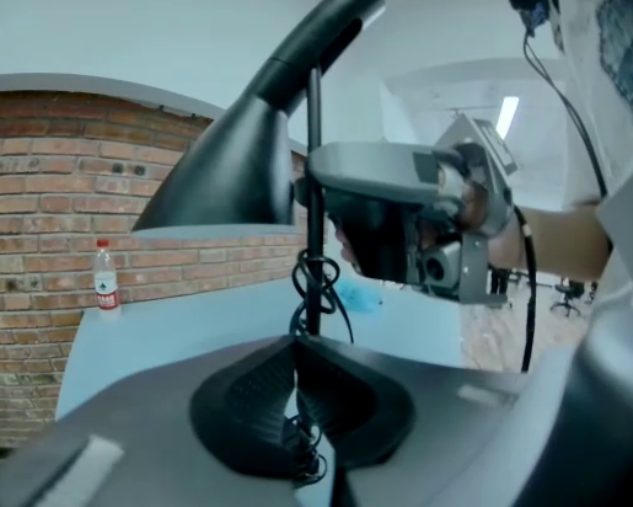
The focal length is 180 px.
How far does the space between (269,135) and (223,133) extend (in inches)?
1.20

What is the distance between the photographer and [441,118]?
2.447 m

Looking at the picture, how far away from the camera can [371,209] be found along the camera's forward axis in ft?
0.456

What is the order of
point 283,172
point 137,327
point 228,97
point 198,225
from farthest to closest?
point 228,97
point 137,327
point 283,172
point 198,225

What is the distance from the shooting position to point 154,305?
1.519 ft

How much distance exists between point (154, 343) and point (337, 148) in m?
0.515

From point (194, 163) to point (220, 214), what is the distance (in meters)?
0.041

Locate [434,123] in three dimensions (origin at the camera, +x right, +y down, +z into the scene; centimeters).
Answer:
(213.6, -222.9, 262.4)

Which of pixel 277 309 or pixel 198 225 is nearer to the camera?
pixel 198 225

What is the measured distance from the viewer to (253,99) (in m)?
0.102

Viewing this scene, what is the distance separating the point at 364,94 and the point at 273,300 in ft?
4.485

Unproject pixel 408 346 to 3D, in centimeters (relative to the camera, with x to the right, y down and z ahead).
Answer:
(25.1, 24.7, 45.3)

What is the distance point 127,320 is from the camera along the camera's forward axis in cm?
34.7

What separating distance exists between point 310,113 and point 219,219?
4.17 inches

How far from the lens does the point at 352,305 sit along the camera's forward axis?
2.214 feet

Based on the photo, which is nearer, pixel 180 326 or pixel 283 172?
pixel 283 172

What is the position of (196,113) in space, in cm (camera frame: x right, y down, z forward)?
(-40.3, -49.0, 46.5)

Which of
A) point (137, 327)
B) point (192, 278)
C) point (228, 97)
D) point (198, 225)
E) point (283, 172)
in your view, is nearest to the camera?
point (198, 225)

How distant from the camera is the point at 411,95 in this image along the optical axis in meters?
2.054

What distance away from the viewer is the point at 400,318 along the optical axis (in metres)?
0.624

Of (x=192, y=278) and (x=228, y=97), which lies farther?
(x=192, y=278)

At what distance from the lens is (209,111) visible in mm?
464

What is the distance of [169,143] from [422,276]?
76.0 centimetres
